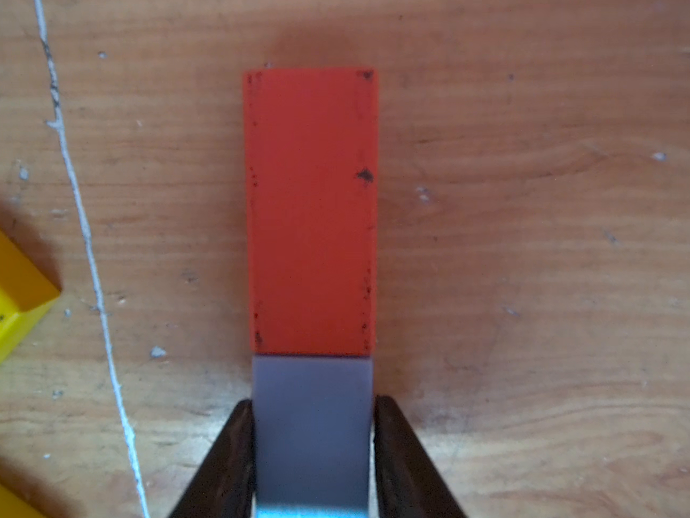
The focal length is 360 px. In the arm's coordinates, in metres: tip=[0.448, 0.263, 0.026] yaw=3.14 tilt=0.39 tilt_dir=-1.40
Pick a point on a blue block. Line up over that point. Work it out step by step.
Blue block: at (312, 456)
Spot straight below the gripper: (319, 418)
Gap right in the picture ≈ 0.000 m
Gap up in the picture ≈ -0.001 m
Picture right, in the arm's axes = (cos(yaw), sin(yaw)) = (cos(3.14), sin(3.14)) = (-1.000, 0.002)
Picture up, in the arm's axes = (-sin(yaw), cos(yaw)) = (-0.002, -1.000)
Move = gap right · picture right + gap up · picture up = 0.000 · (-1.000, 0.002) + (-0.001) · (-0.002, -1.000) = (0.000, 0.001) m
Goal = tip + move = (0.448, 0.263) + (0.000, 0.001) = (0.448, 0.264) m
Distance to move = √(0.000² + 0.001²) = 0.001 m
Lined up before moving (within 0.02 m)? 0.001 < 0.02, so yes
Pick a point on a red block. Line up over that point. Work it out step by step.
Red block: at (310, 212)
Spot straight below the gripper: (319, 418)
Gap right in the picture ≈ -0.001 m
Gap up in the picture ≈ 0.052 m
Picture right, in the arm's axes = (cos(yaw), sin(yaw)) = (cos(3.14), sin(3.14)) = (-1.000, 0.002)
Picture up, in the arm's axes = (-sin(yaw), cos(yaw)) = (-0.002, -1.000)
Move = gap right · picture right + gap up · picture up = -0.001 · (-1.000, 0.002) + 0.052 · (-0.002, -1.000) = (0.001, -0.052) m
Goal = tip + move = (0.448, 0.263) + (0.001, -0.052) = (0.449, 0.211) m
Distance to move = √(0.001² + (-0.052)²) = 0.052 m
Lined up before moving (within 0.02 m)? 0.052 ≥ 0.02, so no
